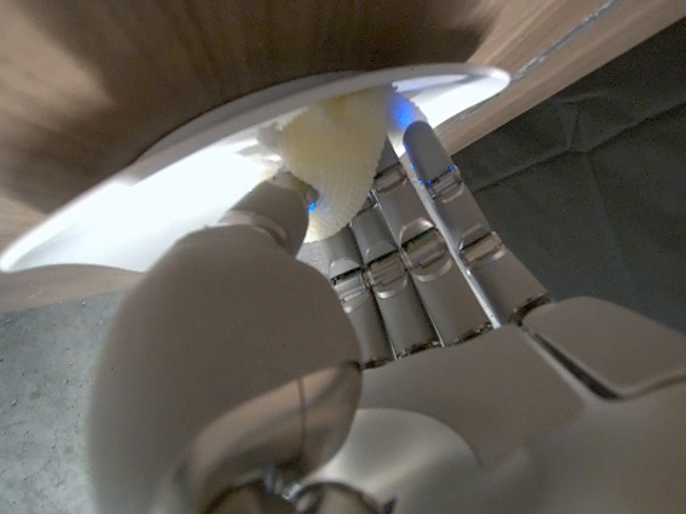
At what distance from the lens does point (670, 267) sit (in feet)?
1.370

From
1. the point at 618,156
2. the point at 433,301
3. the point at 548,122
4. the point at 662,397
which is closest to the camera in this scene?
the point at 662,397

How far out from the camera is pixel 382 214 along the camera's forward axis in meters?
0.114

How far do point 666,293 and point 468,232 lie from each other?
1.855ft

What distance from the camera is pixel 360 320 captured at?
0.108 meters

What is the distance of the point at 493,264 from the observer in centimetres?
9.1

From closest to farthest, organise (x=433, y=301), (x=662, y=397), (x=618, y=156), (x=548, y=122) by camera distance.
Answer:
1. (x=662, y=397)
2. (x=433, y=301)
3. (x=618, y=156)
4. (x=548, y=122)

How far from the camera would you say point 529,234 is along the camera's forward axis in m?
0.652

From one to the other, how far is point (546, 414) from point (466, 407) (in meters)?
0.013

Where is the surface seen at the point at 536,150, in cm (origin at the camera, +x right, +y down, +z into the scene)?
(35.8, -18.0, 55.6)

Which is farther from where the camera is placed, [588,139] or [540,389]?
[588,139]

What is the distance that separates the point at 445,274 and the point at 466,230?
0.016 m

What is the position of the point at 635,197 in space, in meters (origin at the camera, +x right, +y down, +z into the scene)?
(0.431, -0.080, 0.429)

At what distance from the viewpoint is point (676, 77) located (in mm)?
341

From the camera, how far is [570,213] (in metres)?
0.537

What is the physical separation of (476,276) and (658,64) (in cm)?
47.9

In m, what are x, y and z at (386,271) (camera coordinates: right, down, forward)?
(0.016, 0.005, 0.108)

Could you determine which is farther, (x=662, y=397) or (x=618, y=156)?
(x=618, y=156)

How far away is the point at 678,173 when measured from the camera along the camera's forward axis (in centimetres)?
37.0

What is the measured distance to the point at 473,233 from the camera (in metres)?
0.100

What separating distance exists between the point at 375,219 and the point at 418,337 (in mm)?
41
